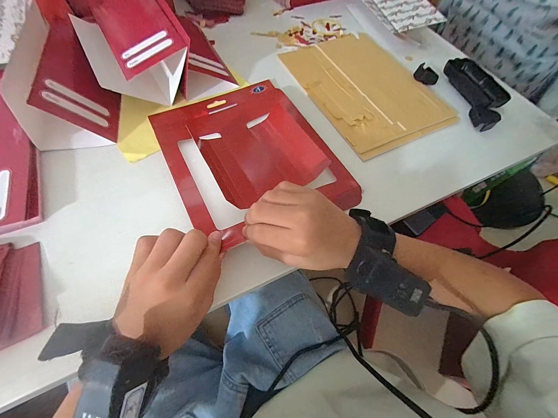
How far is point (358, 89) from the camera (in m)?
0.388
